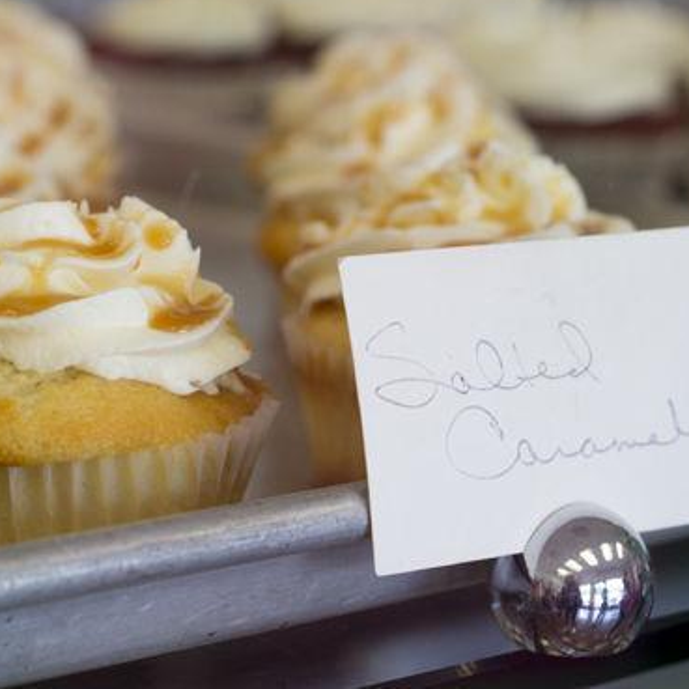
Which one is farther, camera-wise: the cupcake wrapper @ (55, 490) or the blurred background cupcake @ (366, 127)?
the blurred background cupcake

Looking at the picture, what's the actual width of the metal ball sign holder @ (576, 585)? Roughly is fine.
roughly 3 centimetres

What's the distance between the blurred background cupcake @ (366, 127) and the cupcake wrapper @ (55, 490)? Roughly is fine.
roughly 21 centimetres

